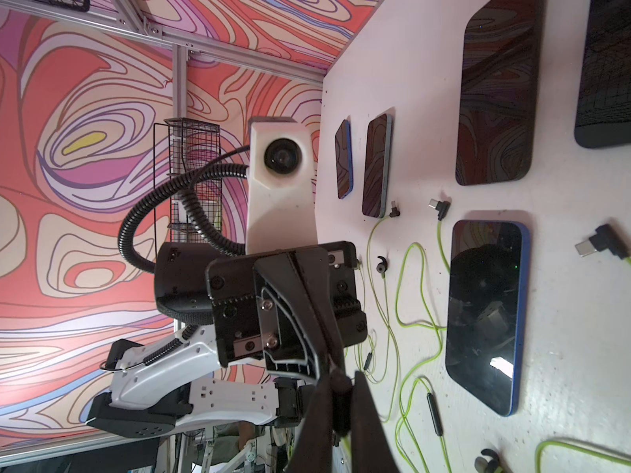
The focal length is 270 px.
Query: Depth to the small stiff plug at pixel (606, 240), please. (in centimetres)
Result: Roughly 16.1 cm.
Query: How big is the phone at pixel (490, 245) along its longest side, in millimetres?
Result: About 152 mm.
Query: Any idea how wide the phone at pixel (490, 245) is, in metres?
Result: About 0.073 m across.
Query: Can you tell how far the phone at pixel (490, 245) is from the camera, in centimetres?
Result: I'd say 23.3 cm.
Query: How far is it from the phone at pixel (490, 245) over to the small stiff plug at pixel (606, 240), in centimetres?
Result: Estimated: 7.9 cm.
